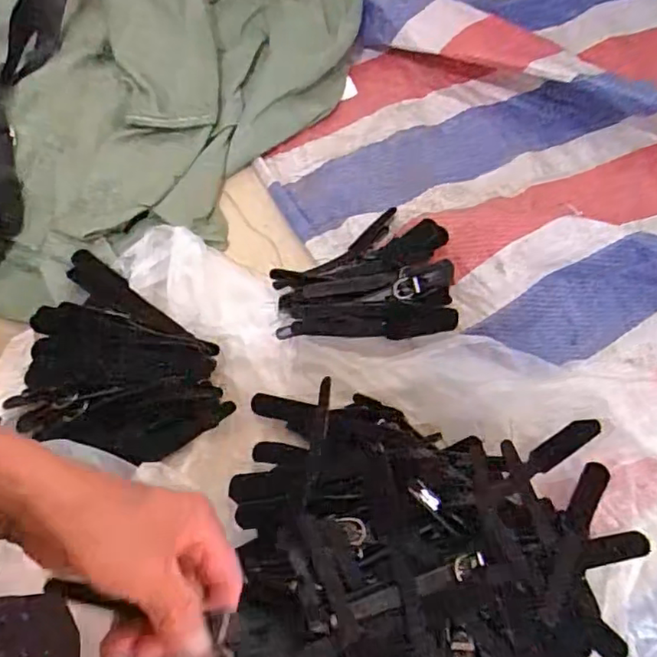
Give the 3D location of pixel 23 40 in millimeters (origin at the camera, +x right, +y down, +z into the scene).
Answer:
(-348, -329, 685)

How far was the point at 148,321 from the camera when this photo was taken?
49.5 centimetres

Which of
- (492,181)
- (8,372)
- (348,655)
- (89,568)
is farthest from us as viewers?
(492,181)

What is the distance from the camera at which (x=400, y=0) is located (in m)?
0.594

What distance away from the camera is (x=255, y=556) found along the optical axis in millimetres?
379

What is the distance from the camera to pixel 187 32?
0.661m

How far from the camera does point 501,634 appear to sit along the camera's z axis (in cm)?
36.4

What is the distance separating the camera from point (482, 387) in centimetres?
41.5

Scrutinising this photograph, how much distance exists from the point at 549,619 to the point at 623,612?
0.210 ft

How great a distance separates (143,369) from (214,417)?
0.225ft

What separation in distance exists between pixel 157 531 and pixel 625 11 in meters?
0.680

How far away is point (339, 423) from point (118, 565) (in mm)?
208

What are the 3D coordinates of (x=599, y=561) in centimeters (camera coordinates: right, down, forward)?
(18.0, 15.5, 39.9)

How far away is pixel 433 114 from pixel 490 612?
0.458 metres

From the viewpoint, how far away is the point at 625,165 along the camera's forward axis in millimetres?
565

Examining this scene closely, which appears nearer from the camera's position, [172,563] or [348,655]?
[172,563]

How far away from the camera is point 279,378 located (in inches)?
18.70

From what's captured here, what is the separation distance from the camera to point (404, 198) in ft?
1.853

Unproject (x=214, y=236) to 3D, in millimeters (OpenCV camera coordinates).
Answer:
(-106, -86, 560)

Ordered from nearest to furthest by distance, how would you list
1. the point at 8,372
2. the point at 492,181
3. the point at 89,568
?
the point at 89,568 < the point at 8,372 < the point at 492,181

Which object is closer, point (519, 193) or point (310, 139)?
point (519, 193)

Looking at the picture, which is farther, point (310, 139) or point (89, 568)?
point (310, 139)

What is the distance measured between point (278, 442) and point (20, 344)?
244mm
